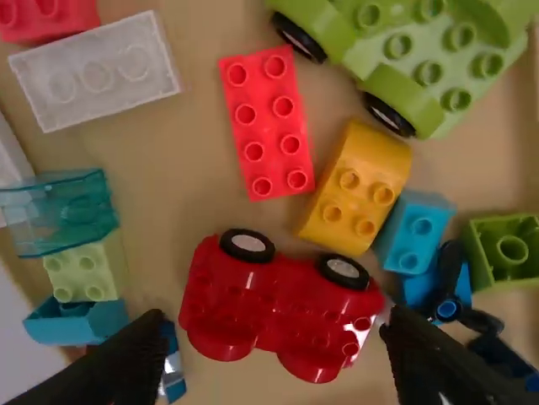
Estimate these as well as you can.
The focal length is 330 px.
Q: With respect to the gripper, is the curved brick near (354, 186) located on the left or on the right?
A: Right, no doubt.
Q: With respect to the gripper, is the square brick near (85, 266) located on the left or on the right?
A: Left, no doubt.
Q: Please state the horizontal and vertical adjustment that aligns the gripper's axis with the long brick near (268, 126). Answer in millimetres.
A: Aligning the claw with the long brick near (268, 126) in the gripper frame takes 4 mm to the left and 40 mm up.
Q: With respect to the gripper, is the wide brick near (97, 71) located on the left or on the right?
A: Left, no doubt.
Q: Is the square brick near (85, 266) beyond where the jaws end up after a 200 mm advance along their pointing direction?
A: no
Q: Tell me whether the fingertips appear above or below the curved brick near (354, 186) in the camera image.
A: In the camera image, the fingertips are below the curved brick near (354, 186).
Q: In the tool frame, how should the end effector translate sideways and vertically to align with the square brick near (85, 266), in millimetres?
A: The gripper should go 94 mm to the left and 25 mm down.
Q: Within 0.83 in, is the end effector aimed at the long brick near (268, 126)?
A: no
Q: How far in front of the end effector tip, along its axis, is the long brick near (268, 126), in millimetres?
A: Something like 74 mm.
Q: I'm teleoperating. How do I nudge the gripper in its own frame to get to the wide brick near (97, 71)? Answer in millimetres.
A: Using the gripper's own axes, the move from the fingertips to the wide brick near (97, 71) is 76 mm to the left, 63 mm up and 78 mm forward.
